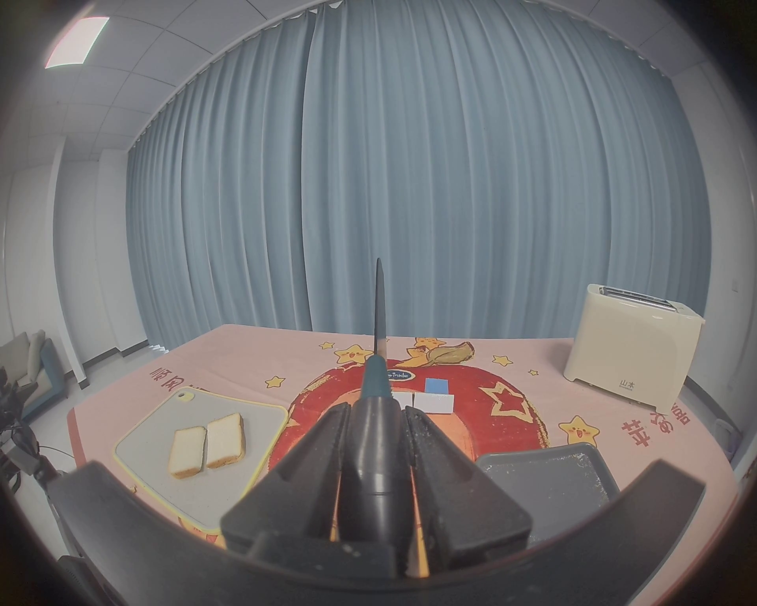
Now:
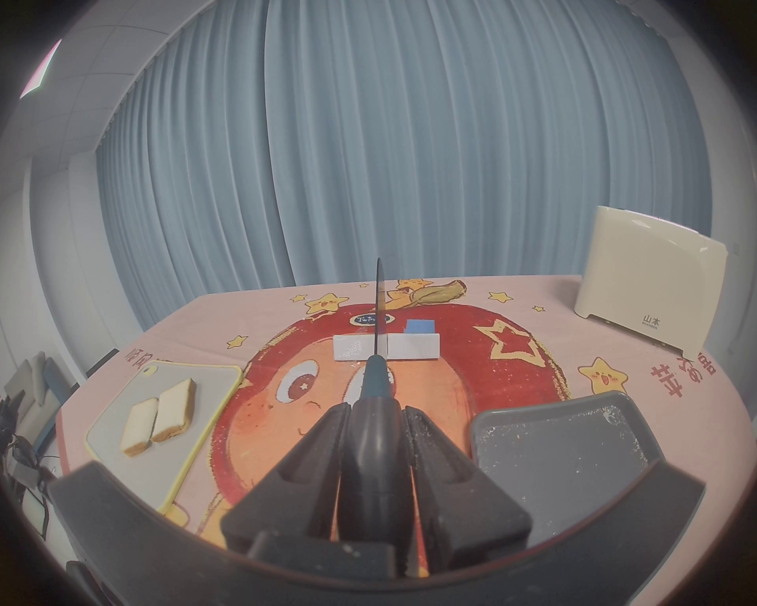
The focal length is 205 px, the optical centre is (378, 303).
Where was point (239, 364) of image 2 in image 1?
[283, 405]
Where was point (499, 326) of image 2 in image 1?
[499, 388]
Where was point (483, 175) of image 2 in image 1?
[494, 236]
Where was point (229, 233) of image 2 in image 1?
[252, 263]
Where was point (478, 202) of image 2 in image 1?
[487, 262]
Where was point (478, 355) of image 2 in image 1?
[481, 411]
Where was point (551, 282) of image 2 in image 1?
[547, 346]
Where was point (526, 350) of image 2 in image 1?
[519, 408]
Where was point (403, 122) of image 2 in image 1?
[425, 184]
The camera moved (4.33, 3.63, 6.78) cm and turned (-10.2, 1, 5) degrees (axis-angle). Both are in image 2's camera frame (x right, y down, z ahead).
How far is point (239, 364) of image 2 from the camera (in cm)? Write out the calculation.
Same point in image 1: (283, 405)
Lens distortion: too large to triangulate
Depth: about 23.3 cm
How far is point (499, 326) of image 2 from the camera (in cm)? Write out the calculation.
Same point in image 1: (499, 388)
Lens distortion: too large to triangulate
Depth: about 24.3 cm
